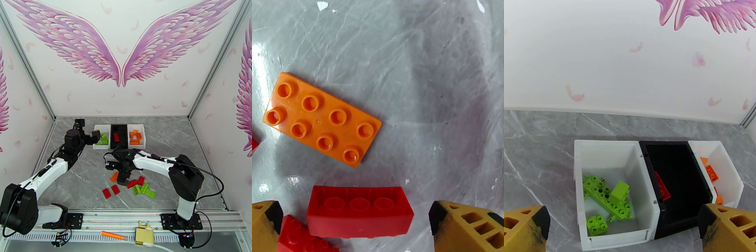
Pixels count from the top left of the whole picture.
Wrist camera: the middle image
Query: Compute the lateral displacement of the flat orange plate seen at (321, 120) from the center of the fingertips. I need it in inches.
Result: That's 0.8 inches to the left.
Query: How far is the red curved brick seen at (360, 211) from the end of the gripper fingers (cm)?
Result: The gap is 0.3 centimetres.
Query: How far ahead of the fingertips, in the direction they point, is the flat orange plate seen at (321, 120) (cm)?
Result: Roughly 2.7 centimetres.
